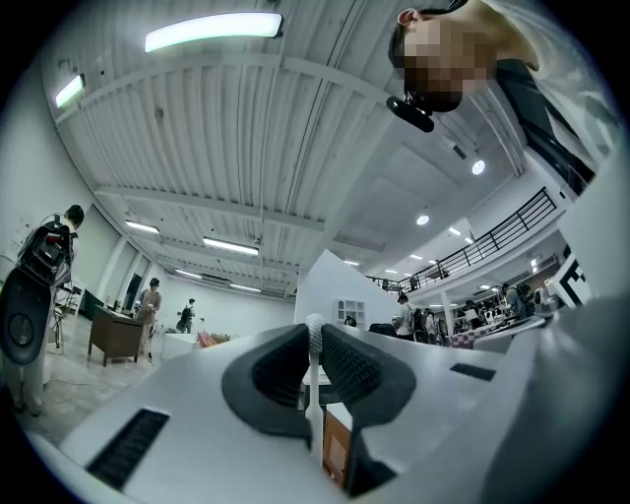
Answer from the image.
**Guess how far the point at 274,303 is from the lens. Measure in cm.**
Maybe 562.3 cm.

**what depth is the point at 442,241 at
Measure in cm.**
Its depth is about 615.9 cm.

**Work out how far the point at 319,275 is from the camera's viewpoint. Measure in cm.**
Depth: 448.5 cm.

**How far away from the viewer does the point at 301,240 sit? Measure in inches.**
Close to 120.0 in.

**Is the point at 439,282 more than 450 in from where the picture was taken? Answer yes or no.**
No

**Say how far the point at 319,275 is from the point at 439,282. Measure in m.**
Roughly 5.175 m.

